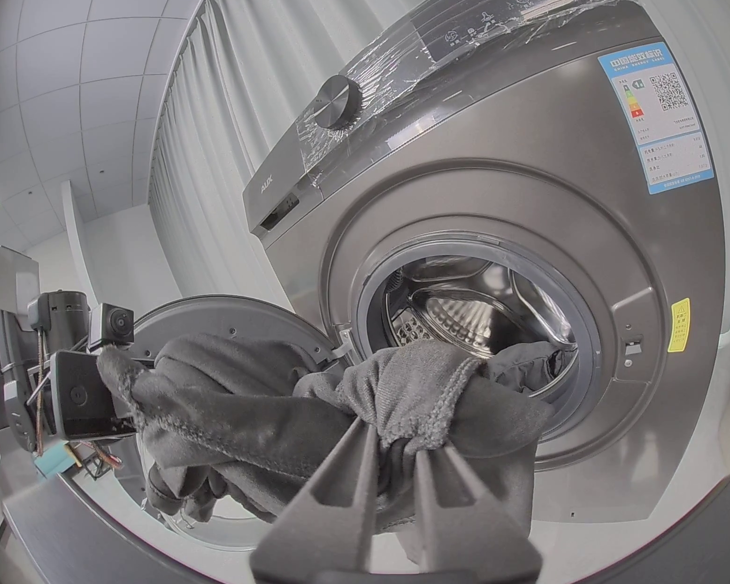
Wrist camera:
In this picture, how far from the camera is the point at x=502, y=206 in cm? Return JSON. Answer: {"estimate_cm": 18.8}
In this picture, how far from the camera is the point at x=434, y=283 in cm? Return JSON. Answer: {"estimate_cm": 61.0}
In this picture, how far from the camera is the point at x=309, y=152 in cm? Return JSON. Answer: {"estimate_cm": 27.7}
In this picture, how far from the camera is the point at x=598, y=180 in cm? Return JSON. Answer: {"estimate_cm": 12.4}
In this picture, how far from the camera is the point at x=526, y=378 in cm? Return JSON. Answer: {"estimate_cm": 38.5}
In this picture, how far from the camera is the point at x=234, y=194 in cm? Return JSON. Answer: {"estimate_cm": 135.8}
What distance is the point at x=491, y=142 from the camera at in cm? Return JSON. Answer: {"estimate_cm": 16.4}
